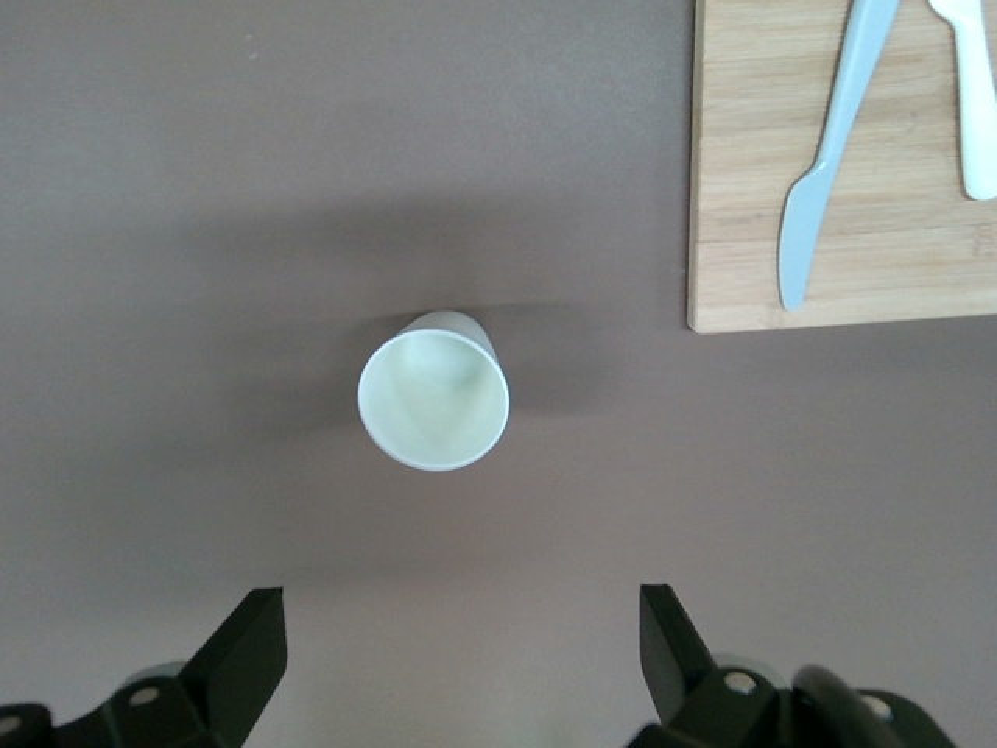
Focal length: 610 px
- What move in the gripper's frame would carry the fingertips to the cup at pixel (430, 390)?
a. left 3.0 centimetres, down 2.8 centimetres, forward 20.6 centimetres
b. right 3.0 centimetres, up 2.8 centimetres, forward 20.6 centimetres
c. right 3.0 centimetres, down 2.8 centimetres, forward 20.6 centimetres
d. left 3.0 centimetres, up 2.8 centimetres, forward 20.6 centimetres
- d
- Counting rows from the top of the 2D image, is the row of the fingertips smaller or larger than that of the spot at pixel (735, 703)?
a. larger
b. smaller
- b
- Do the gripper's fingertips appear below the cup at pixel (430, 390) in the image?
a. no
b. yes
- b
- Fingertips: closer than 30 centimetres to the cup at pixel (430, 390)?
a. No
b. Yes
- b
